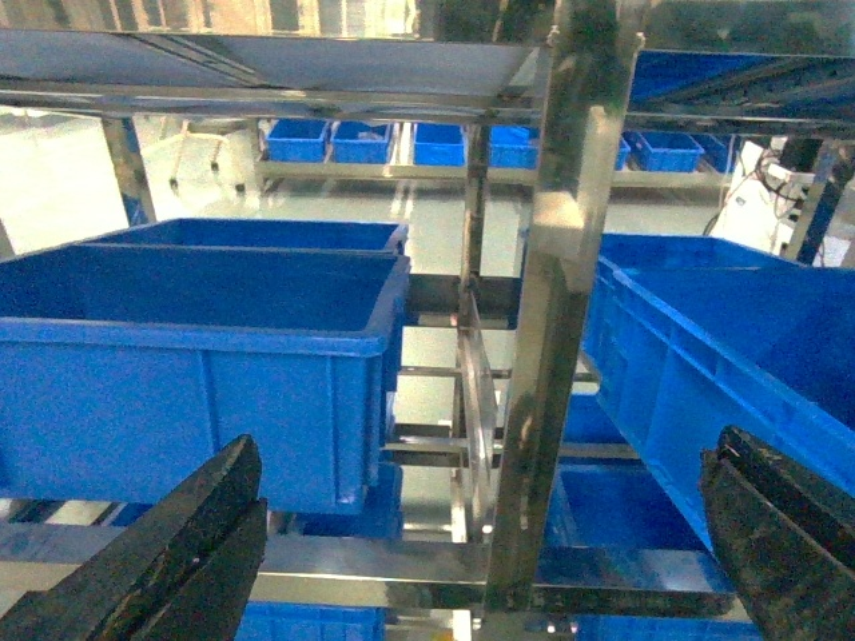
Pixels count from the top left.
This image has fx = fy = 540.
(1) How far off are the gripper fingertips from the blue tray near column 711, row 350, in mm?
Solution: The fingertips are 384mm from the blue tray near column 711, row 350.
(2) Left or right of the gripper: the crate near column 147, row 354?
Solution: Hmm, left.
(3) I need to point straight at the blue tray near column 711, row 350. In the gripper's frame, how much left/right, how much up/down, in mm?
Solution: In the gripper's own frame, pointing the fingers straight at the blue tray near column 711, row 350 calls for a shift of 207mm right and 159mm down.
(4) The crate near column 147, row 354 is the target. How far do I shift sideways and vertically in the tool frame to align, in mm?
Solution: In the end effector's frame, pointing the fingers straight at the crate near column 147, row 354 calls for a shift of 230mm left and 155mm down.
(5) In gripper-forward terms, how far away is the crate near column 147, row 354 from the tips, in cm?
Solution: The crate near column 147, row 354 is 27.4cm ahead.
